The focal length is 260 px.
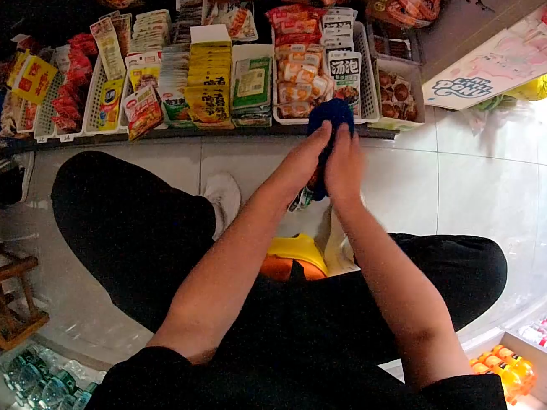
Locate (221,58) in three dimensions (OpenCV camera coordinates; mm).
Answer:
(-112, -299, 464)

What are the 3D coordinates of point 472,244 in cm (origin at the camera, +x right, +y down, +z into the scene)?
(31.9, 7.2, 32.3)

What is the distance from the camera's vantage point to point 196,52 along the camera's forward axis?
0.454 metres

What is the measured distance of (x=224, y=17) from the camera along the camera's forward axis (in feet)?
1.599

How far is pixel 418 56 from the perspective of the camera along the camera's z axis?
0.521 metres

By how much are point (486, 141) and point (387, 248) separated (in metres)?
0.920

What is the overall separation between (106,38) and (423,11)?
79.4cm

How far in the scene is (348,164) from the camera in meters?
0.336

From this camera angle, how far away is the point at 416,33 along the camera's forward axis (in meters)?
0.506

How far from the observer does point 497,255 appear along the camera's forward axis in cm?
29.3

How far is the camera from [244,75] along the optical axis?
1.754 ft

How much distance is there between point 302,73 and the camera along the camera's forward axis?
19.94 inches

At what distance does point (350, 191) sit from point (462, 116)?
2.633ft

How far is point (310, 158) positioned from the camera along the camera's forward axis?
33.3 centimetres

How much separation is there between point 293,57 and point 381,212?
0.519m

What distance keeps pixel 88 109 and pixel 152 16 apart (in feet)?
0.971

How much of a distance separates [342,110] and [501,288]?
0.398 meters

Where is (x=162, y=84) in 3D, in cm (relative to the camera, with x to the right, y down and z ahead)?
(-24.5, -25.5, 47.7)

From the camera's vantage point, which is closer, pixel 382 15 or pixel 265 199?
pixel 265 199
